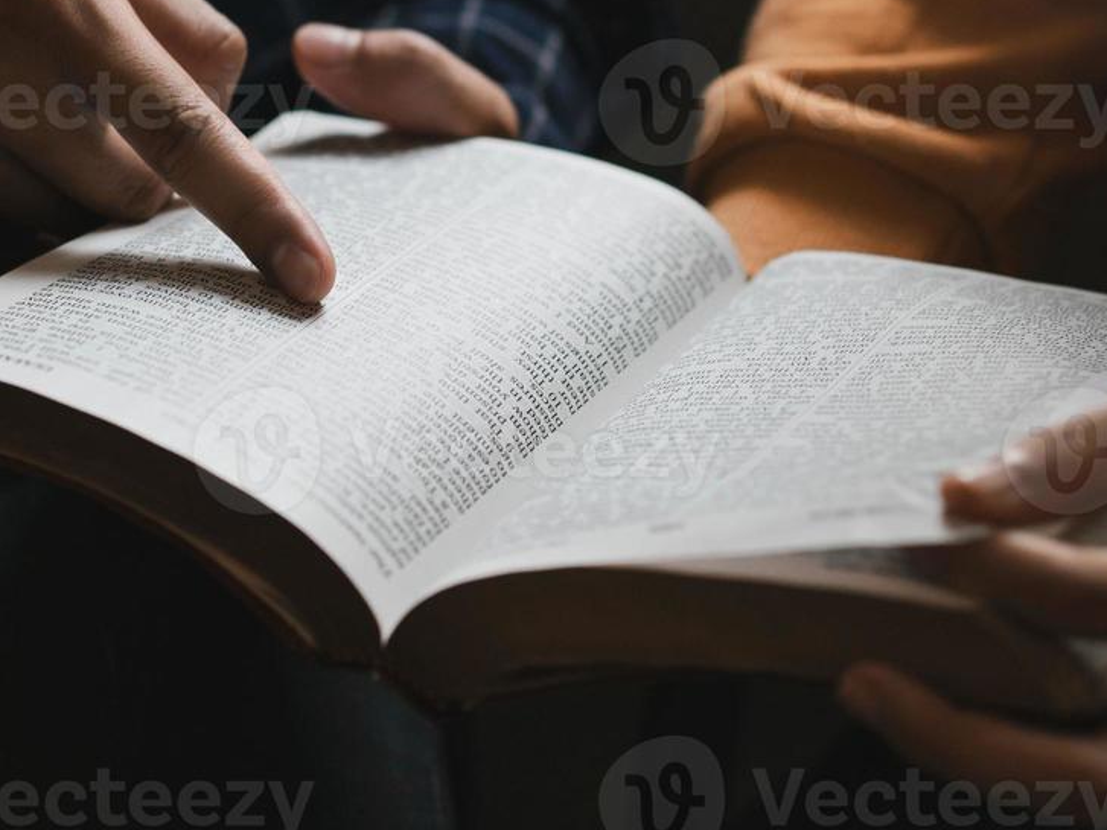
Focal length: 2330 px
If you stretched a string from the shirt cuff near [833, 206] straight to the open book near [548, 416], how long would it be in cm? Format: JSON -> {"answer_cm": 13.9}
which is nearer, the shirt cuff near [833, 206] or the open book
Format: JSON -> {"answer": "open book"}
